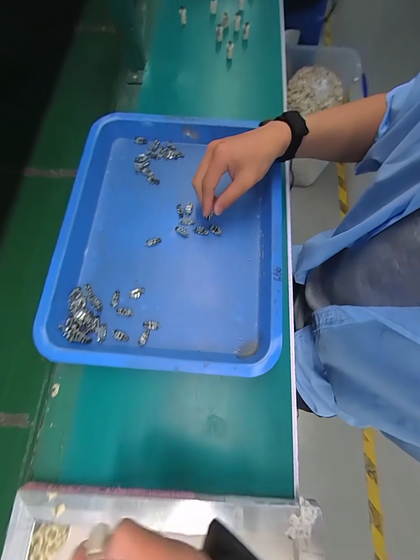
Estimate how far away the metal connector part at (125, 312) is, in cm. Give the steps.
Edge pixels: (115, 310), (133, 313)
Actual size ≈ 2.6 cm
Size in pixels = √((133 - 115)² + (313 - 310)²) = 18 px
Focal length ≈ 230 px
Depth = focal length · actual size / size in pixels = 230 · 2.6 / 18 = 33.2 cm
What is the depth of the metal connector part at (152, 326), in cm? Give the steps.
Edge pixels: (142, 324), (160, 325)
Actual size ≈ 2.6 cm
Size in pixels = √((160 - 142)² + (325 - 324)²) = 18 px
Depth = focal length · actual size / size in pixels = 230 · 2.6 / 18 = 33.2 cm
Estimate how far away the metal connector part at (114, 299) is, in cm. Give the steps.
Edge pixels: (117, 290), (113, 308)
Actual size ≈ 2.9 cm
Size in pixels = √((117 - 113)² + (308 - 290)²) = 18 px
Depth = focal length · actual size / size in pixels = 230 · 2.9 / 18 = 37.1 cm
